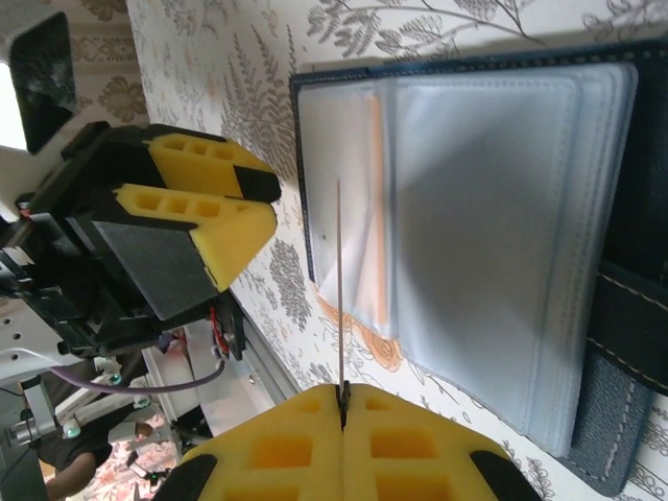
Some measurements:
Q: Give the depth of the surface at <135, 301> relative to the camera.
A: Around 19 cm.
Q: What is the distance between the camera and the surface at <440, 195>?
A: About 12 cm from the camera.
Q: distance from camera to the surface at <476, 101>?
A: Depth: 10 cm.
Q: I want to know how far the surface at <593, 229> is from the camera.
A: Roughly 8 cm from the viewpoint.
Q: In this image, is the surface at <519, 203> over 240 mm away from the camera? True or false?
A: false
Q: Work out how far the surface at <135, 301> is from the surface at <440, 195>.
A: I get 15 cm.
